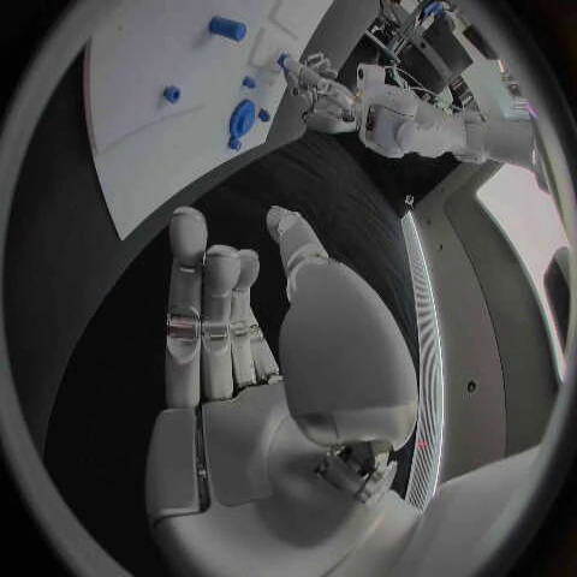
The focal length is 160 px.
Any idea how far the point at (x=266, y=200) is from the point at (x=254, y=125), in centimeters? approximately 69.1 centimeters
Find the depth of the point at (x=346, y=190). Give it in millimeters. approximately 1592 millimeters
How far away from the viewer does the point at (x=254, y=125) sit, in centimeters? approximately 28.0 centimeters
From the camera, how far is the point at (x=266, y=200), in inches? approximately 37.5 inches
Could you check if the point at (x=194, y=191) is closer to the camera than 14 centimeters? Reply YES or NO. NO
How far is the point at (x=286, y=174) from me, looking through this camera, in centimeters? approximately 115.7 centimeters
